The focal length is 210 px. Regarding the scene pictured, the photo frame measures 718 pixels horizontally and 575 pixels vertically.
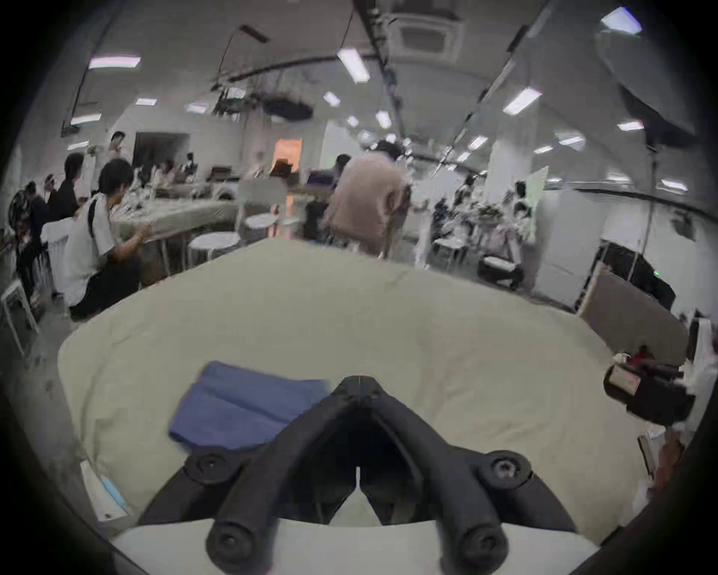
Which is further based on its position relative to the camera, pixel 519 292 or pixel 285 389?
pixel 519 292

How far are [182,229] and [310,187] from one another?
1207mm

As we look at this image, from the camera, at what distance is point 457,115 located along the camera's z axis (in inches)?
208.53

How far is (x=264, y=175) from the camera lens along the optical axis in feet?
6.59

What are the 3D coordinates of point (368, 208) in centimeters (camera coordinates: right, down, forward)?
(5.9, -51.0, 130.8)

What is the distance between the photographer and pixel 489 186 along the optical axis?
4.58m

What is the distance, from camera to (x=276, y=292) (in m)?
0.58

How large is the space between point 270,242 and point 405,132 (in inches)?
315.44

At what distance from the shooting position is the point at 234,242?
3.440 feet

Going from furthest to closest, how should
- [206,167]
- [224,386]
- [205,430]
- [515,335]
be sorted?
[206,167] → [515,335] → [224,386] → [205,430]

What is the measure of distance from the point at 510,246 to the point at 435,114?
6.37 metres

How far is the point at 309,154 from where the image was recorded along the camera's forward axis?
583.1 cm

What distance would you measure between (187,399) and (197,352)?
5.89 inches

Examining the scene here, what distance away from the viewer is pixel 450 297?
2.518 feet

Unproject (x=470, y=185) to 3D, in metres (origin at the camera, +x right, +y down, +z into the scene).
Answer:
(1.948, -1.796, 3.145)

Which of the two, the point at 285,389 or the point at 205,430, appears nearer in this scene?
the point at 205,430

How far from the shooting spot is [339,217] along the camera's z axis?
4.386 ft

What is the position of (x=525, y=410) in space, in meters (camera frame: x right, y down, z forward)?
(0.352, 0.260, 0.312)

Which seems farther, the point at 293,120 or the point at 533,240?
the point at 293,120

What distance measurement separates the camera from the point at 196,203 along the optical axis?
1.43 meters

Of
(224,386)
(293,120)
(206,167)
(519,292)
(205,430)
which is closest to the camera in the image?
(205,430)

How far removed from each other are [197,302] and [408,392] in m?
0.55

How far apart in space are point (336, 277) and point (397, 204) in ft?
3.35
